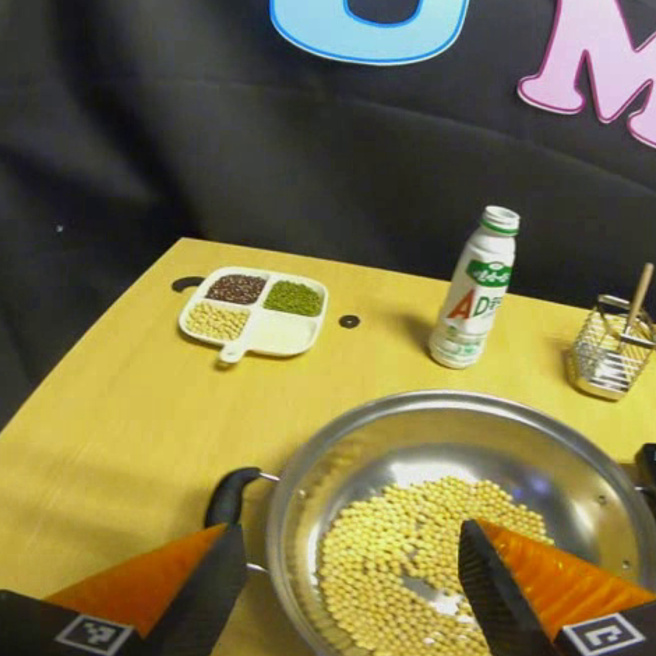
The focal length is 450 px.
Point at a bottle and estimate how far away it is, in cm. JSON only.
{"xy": [486, 261], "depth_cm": 44.0}
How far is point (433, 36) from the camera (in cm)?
53.9
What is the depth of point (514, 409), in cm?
35.2
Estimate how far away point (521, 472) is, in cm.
34.8
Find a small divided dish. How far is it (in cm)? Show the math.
Position in the image: (232, 321)
Edge pixels: (179, 315), (325, 315)
Span in the image = 325 - 179 = 146 px
True span ≈ 17.4 cm
Distance from the camera = focal length × true span / span in the image = 450 × 17.4 / 146 = 53.6 cm
